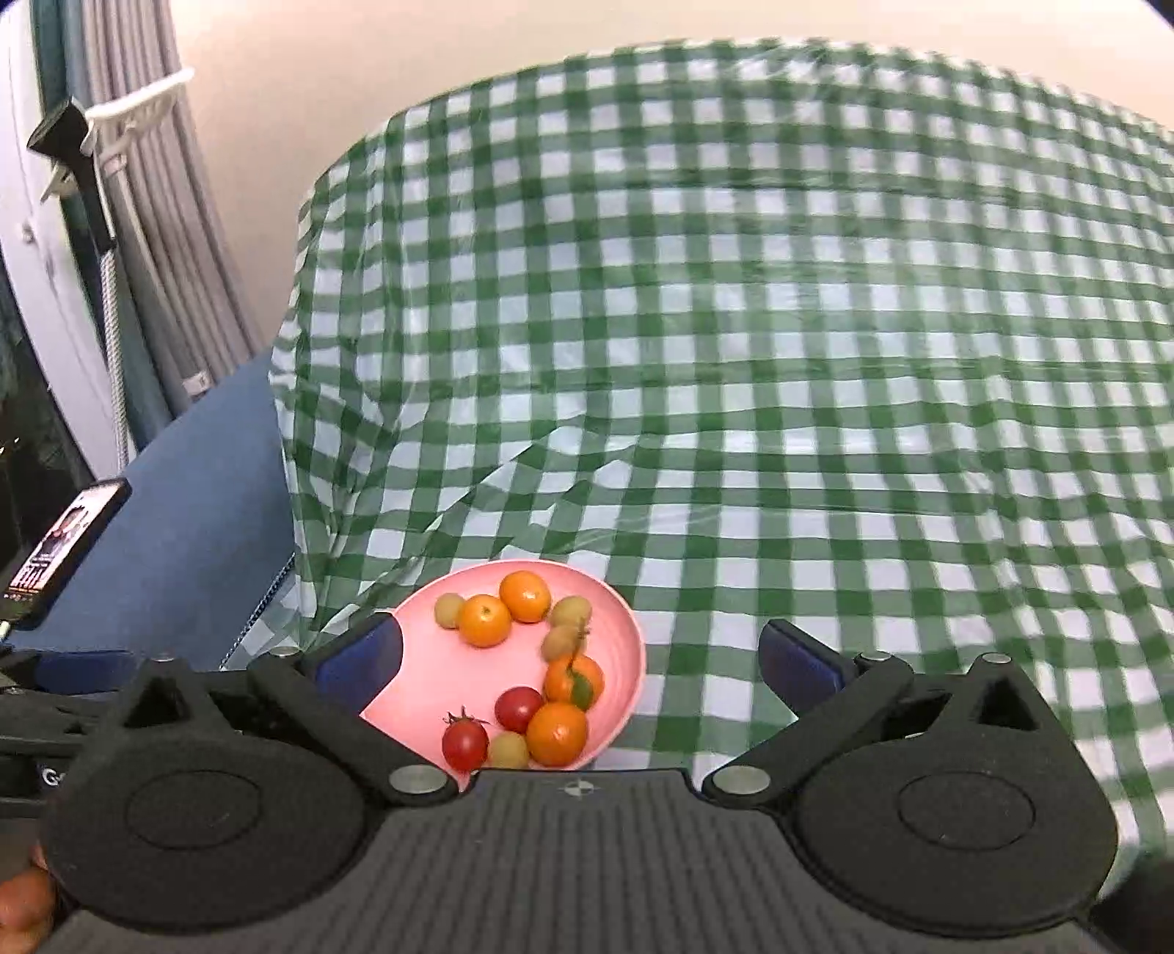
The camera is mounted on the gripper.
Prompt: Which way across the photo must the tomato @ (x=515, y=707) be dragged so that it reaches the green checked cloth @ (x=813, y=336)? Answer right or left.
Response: right

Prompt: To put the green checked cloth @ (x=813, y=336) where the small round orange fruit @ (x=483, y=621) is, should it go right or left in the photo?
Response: left

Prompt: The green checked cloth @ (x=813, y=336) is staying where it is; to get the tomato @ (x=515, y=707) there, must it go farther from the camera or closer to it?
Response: farther

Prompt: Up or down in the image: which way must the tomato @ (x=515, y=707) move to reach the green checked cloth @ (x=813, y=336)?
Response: up

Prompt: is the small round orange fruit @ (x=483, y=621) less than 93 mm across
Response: yes

